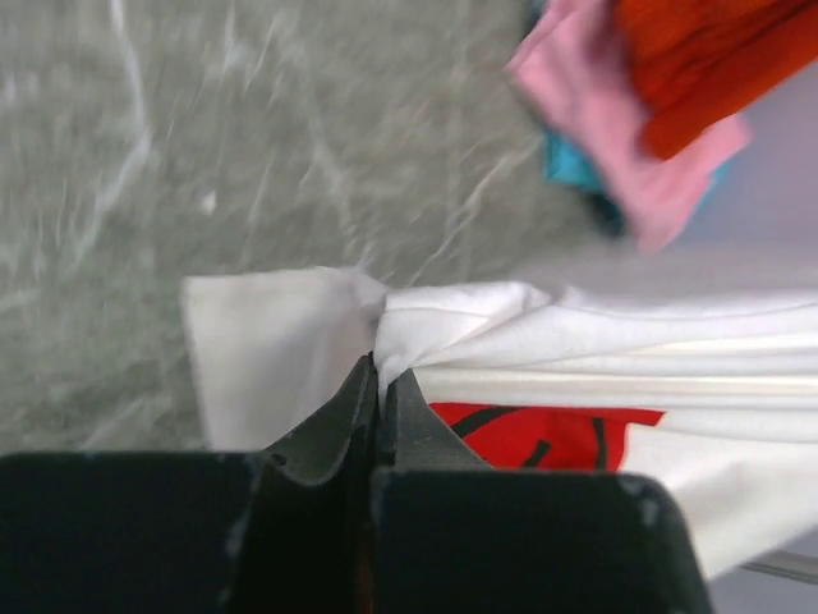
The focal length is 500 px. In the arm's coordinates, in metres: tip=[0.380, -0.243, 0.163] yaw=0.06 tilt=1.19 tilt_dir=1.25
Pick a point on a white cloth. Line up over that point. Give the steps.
White cloth: at (669, 333)
Going straight down, the gripper lands at: (193, 376)
Offset right in the image ≈ 0.076 m
Offset up in the image ≈ 0.012 m
Image right, in the arm's axes = (cos(yaw), sin(yaw)) = (cos(0.06), sin(0.06)) = (0.998, 0.060)
Image up, in the arm's axes = (-sin(yaw), cos(yaw)) = (-0.060, 0.998)
Move = offset right * image right + offset up * image up = 0.076 * (0.998, 0.060) + 0.012 * (-0.060, 0.998) = (0.075, 0.017) m
New position = tip + move = (0.380, -0.243) + (0.075, 0.017) = (0.455, -0.226) m
Length of the move = sqrt(0.075^2 + 0.017^2) = 0.077 m
Lined up before the move (within 0.02 m)? 0.077 >= 0.02, so no
